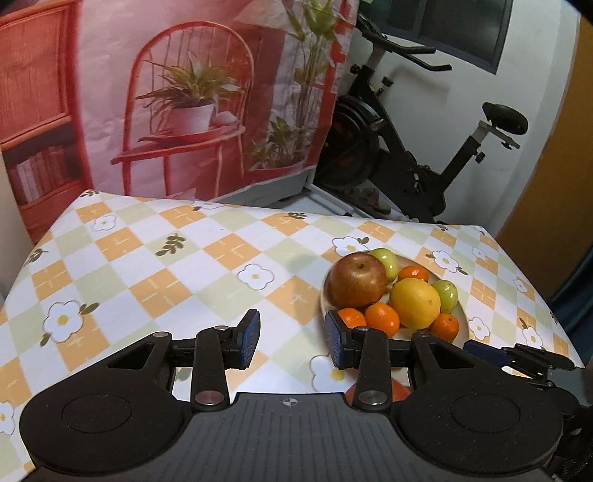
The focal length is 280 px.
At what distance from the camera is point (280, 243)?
38.8 centimetres

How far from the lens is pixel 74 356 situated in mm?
198

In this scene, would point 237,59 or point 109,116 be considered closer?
point 109,116

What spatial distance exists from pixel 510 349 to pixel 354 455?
29.1cm

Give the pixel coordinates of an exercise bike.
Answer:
(408, 167)

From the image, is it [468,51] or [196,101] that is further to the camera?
[468,51]

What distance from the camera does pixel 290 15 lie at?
2.199ft

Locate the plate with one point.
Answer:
[461,315]

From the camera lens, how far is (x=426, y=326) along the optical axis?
0.278 metres

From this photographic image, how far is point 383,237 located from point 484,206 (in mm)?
1161

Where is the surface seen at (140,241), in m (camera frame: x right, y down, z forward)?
(-0.203, -0.012, 0.336)

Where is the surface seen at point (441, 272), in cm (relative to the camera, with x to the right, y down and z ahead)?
(24.4, 3.5, 40.3)

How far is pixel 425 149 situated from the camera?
4.197ft

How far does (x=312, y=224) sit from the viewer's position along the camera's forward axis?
0.440 m

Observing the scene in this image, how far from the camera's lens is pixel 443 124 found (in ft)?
3.783

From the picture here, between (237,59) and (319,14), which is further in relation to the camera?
(319,14)

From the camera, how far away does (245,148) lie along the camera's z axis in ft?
3.030

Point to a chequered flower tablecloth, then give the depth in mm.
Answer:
(156,267), 309 mm

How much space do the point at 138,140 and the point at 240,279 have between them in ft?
1.776

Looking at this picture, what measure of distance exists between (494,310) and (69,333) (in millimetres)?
579
